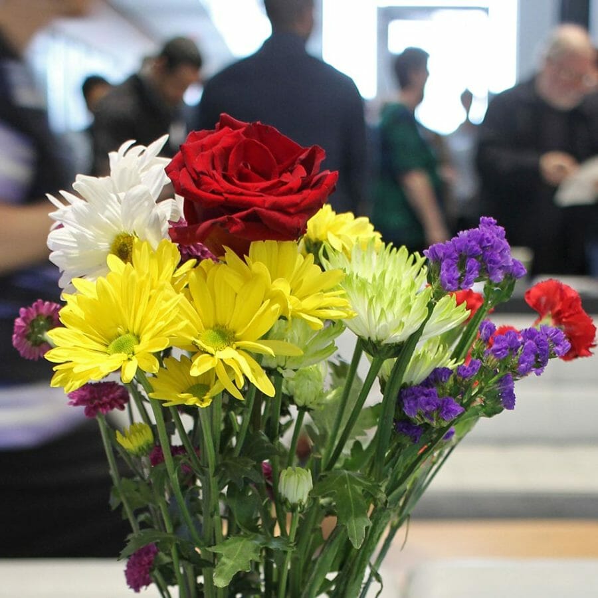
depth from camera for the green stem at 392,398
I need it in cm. 67.6 centimetres
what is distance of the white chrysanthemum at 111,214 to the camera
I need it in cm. 67.2 centimetres
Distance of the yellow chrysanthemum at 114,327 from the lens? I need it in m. 0.626 metres
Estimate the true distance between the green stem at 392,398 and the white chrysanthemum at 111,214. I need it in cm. 17.6 centimetres
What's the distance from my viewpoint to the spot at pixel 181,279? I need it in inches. 25.4 inches
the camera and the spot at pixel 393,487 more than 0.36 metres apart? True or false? true
